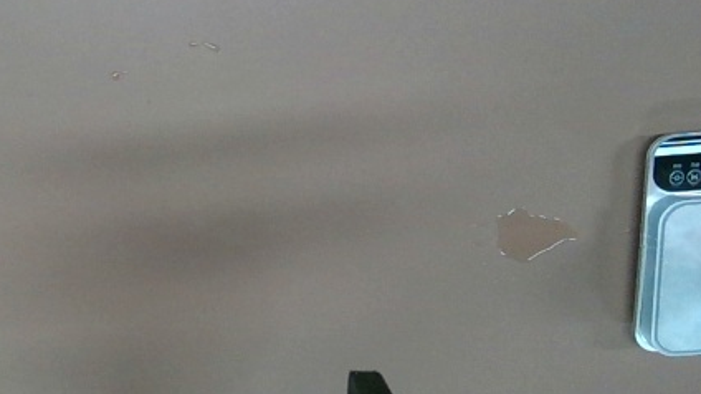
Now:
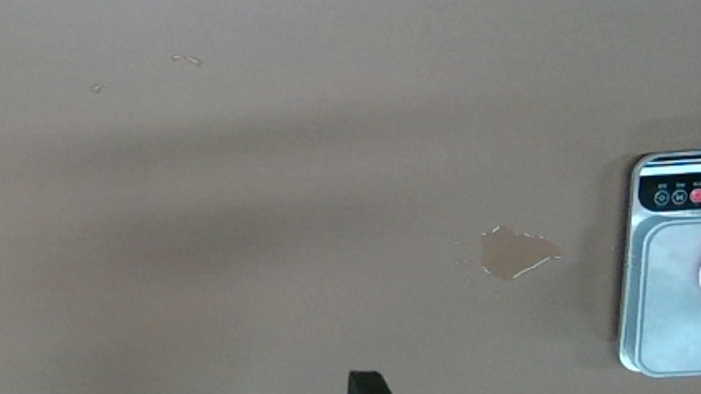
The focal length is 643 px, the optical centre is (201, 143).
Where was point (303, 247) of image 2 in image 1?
[320, 231]
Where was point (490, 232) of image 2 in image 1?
[505, 214]
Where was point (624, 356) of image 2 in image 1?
[640, 336]
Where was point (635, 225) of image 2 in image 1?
[650, 206]
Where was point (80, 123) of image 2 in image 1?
[98, 110]
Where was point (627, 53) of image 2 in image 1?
[640, 35]
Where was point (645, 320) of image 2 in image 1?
[661, 299]
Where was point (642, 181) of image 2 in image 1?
[657, 161]
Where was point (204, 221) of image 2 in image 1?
[221, 206]
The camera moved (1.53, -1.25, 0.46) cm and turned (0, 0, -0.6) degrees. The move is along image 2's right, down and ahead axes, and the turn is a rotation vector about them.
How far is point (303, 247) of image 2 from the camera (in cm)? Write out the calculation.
Same point in image 1: (320, 231)
Lens distortion: small
Without the rotation = (320, 231) rotated by (0, 0, 0.6) degrees = (319, 232)
Shift in x = 319 − 303 = 16 px
Pixels from centre = 319 − 201 = 118 px
Depth = (focal length × move right − pixels from centre × move ahead) ÷ shift = (643 × 1.53 − 118 × 0.46) ÷ 16 = (983.79 − 54.28) ÷ 16 = 929.51 ÷ 16 = 58.1 cm
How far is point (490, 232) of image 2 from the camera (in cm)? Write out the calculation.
Same point in image 1: (505, 214)
Lens distortion: small
Without the rotation = (505, 214) rotated by (0, 0, 0.6) degrees = (504, 217)
Shift in y = 217 − 232 = -15 px
Pixels from centre = 217 − 143 = 74 px
Depth = (focal length × move down − pixels from centre × move ahead) ÷ shift = (643 × (-1.25) − 74 × 0.46) ÷ (-15) = (-803.75 − 34.04) ÷ (-15) = -837.79 ÷ (-15) = 55.9 cm
